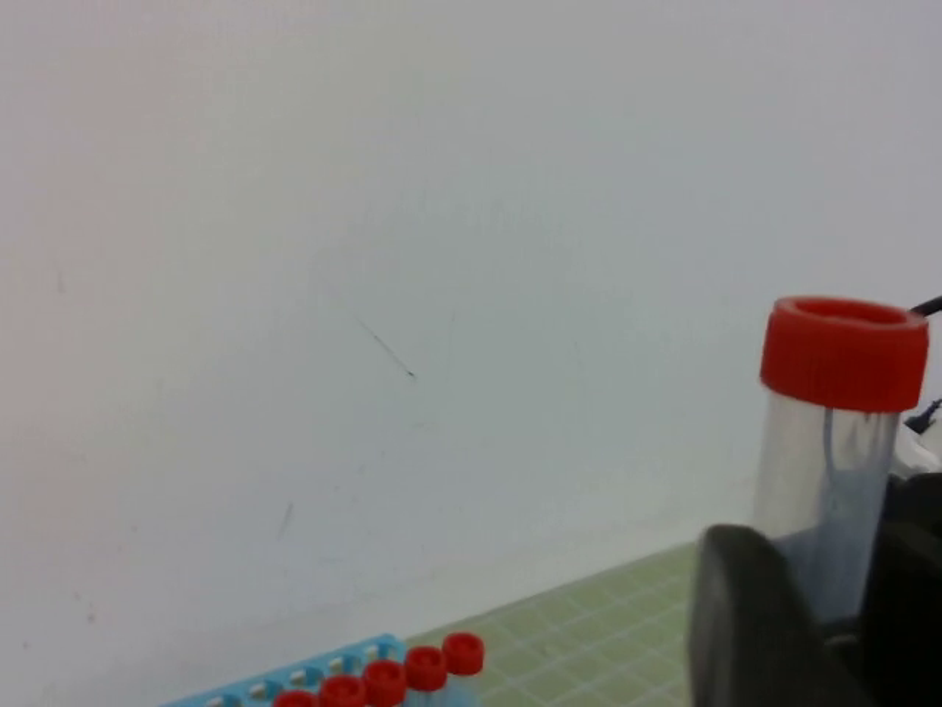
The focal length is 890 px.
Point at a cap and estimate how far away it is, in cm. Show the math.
Position in the image: (462, 648)
Endpoints: (445, 653), (483, 653)
Apparent size = 483 − 445 = 38 px
Actual size ≈ 2.3 cm
Distance = focal length × actual size / apparent size = 890 × 2.3 / 38 = 53.9 cm
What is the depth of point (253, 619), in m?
0.628
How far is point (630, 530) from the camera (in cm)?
87.5
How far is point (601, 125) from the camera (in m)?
0.714
